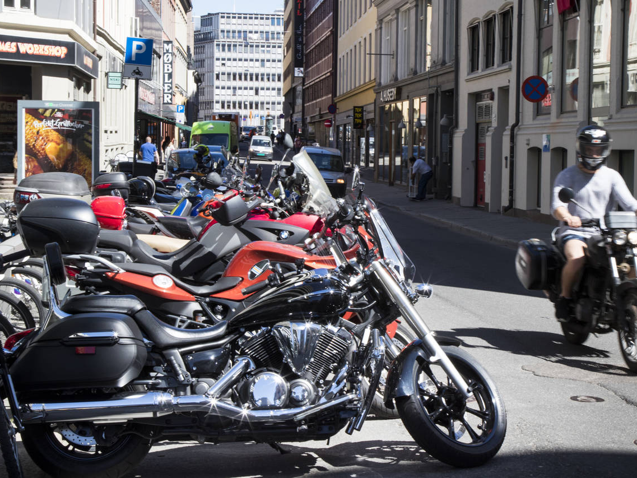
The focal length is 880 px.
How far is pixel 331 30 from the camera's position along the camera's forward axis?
6706 centimetres

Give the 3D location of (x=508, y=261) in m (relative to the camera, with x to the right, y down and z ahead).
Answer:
(3.01, 0.36, 13.83)

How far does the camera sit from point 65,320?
4111 mm

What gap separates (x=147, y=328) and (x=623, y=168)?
47.4 ft

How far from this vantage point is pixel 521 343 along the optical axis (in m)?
7.77

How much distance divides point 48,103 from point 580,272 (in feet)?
37.8

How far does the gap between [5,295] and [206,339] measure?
2.49m

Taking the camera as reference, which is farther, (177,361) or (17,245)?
(17,245)

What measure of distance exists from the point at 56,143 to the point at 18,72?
10221 millimetres

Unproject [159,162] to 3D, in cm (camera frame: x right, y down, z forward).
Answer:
(-723, -346, 3980)

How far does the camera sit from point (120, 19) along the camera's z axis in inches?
1563

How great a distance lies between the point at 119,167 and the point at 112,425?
59.8 ft

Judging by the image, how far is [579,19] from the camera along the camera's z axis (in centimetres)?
1889

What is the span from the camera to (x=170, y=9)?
7328 centimetres

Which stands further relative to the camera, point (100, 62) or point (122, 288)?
point (100, 62)

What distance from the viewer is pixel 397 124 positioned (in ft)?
121

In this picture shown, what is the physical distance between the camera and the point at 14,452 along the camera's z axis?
12.8 feet

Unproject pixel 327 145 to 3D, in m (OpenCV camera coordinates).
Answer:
(0.71, -7.39, 69.19)

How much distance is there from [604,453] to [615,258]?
8.41 feet

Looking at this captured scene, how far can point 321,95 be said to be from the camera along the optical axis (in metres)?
76.5

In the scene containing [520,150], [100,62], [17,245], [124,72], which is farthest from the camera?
[100,62]

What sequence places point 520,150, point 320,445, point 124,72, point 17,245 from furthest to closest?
point 520,150 > point 124,72 > point 17,245 > point 320,445

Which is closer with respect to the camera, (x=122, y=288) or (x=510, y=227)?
(x=122, y=288)
